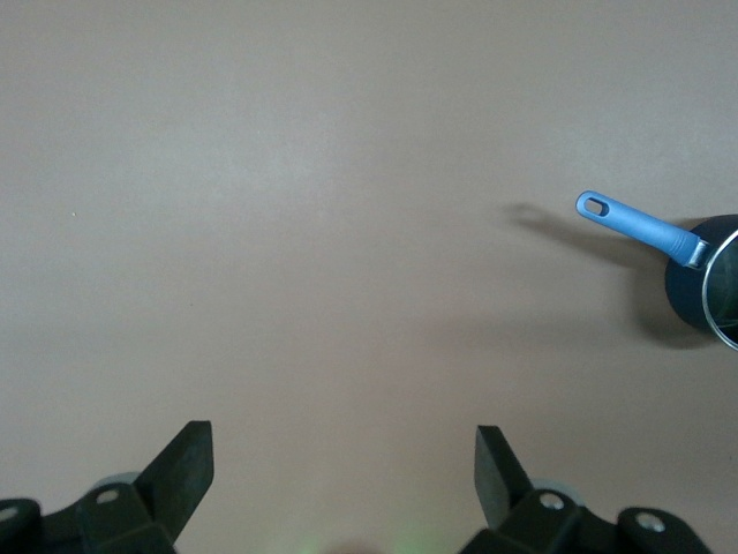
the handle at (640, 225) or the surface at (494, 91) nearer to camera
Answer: the handle at (640, 225)
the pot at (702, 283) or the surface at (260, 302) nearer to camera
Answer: the pot at (702, 283)
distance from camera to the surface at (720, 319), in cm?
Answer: 58.5cm
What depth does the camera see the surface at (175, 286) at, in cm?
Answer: 63.2cm
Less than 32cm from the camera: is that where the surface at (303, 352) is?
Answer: no
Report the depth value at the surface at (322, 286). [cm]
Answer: 62.2cm
